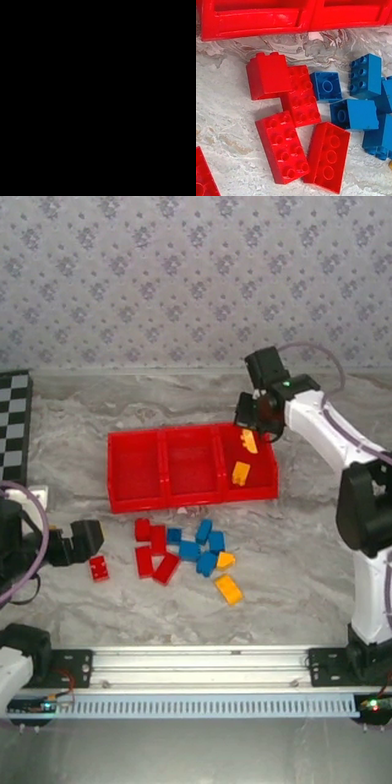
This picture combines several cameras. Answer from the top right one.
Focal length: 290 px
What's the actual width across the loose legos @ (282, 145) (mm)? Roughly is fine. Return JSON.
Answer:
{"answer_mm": 35}
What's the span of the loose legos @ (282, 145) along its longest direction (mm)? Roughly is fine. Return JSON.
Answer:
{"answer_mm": 62}
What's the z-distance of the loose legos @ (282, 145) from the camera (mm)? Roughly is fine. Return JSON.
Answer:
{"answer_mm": 278}
